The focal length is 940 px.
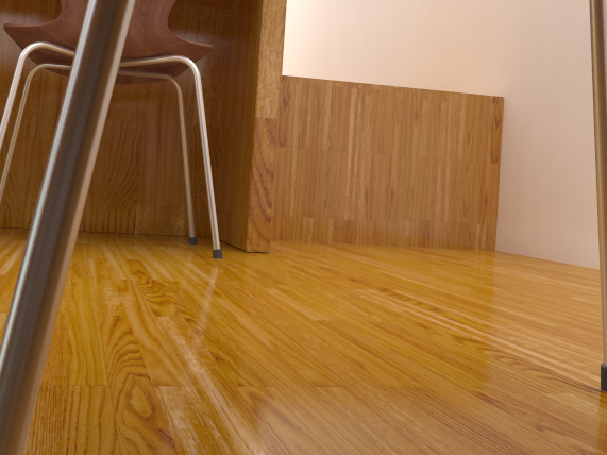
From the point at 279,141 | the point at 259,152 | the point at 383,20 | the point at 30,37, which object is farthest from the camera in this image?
the point at 383,20

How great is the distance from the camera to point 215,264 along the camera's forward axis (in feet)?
5.12

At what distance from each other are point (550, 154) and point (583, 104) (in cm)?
18

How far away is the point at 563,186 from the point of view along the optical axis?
7.15 feet

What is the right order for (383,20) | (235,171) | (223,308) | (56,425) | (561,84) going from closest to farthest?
(56,425), (223,308), (235,171), (561,84), (383,20)

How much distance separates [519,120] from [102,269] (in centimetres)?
140

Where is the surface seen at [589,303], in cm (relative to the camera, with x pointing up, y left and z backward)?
(-10, -39, -129)

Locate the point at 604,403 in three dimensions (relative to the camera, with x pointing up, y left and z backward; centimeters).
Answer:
(-12, -20, -64)

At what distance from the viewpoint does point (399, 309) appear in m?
1.09

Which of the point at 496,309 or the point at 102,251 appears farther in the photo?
the point at 102,251

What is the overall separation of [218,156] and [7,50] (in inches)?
21.3

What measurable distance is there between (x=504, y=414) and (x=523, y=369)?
0.17 metres

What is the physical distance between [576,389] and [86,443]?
14.4 inches

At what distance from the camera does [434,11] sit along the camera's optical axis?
306 centimetres

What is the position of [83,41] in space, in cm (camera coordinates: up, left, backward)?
(5, 6, -25)

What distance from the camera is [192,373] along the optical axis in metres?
0.66

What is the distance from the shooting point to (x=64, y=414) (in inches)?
21.0

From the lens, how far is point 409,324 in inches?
38.2

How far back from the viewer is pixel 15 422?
241 millimetres

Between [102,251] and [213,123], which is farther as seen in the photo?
[213,123]

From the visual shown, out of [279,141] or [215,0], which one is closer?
[215,0]

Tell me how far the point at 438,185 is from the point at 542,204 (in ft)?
1.01

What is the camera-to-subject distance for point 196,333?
0.84 m
